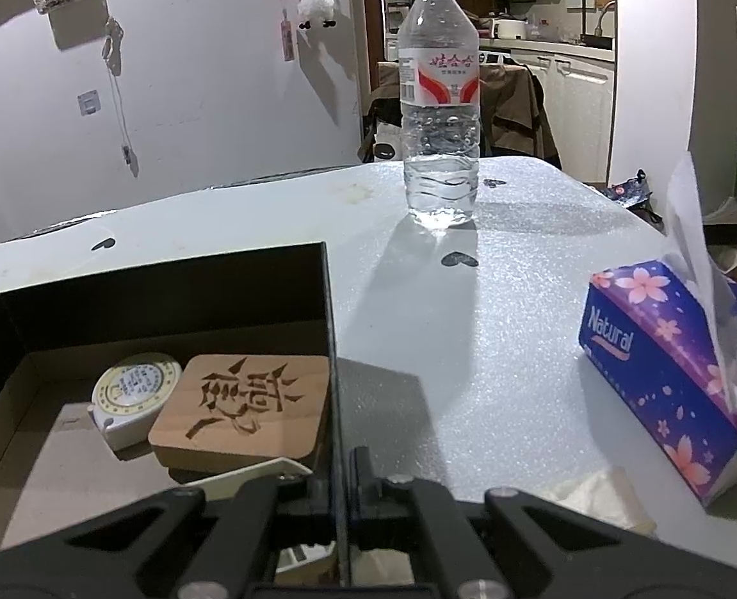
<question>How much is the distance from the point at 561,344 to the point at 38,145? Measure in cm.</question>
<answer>around 124.1 centimeters</answer>
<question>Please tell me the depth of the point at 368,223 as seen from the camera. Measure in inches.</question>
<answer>around 16.2 inches</answer>
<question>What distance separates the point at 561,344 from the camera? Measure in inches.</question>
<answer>around 10.0 inches</answer>
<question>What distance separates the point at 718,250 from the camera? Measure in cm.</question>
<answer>around 131.3 centimeters</answer>
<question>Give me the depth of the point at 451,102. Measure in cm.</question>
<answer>around 34.8 centimeters</answer>
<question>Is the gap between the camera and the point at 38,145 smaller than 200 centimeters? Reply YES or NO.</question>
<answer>YES</answer>
